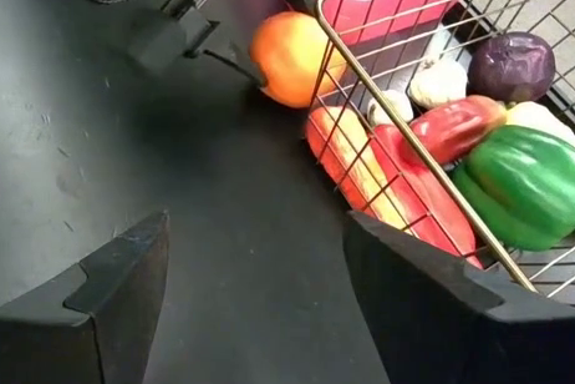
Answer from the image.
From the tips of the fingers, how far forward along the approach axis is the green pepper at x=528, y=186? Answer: 14.6 cm
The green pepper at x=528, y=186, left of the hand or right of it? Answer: right
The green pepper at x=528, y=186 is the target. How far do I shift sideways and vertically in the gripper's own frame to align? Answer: right 18.6 cm / down 5.0 cm
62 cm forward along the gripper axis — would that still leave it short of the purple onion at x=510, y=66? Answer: no
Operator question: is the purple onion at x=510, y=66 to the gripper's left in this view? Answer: no
